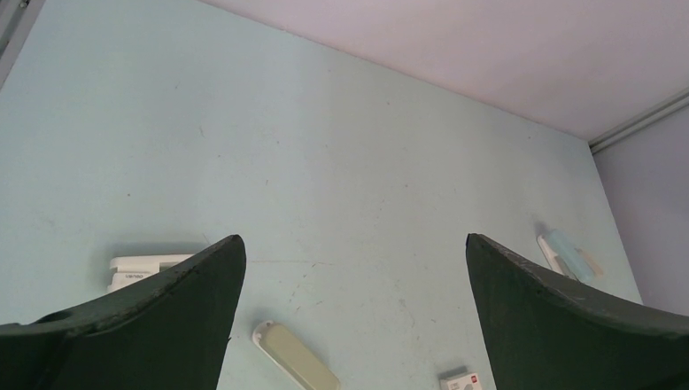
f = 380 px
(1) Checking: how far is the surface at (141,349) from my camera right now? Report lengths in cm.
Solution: around 8.0 cm
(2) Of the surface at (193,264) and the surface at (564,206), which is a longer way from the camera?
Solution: the surface at (564,206)
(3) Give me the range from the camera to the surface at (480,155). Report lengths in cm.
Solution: around 73.2 cm
